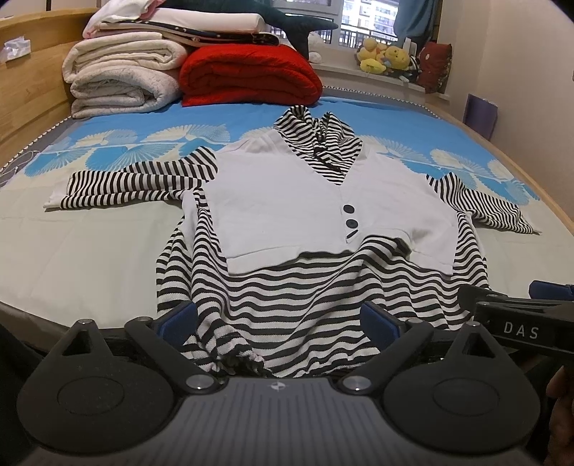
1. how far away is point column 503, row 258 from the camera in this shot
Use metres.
0.396m
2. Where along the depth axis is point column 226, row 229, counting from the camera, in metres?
0.394m
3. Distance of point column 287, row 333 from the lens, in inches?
10.8in
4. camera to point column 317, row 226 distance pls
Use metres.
0.413m
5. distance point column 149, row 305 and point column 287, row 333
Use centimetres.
16.8cm
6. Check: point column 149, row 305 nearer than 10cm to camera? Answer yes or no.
no
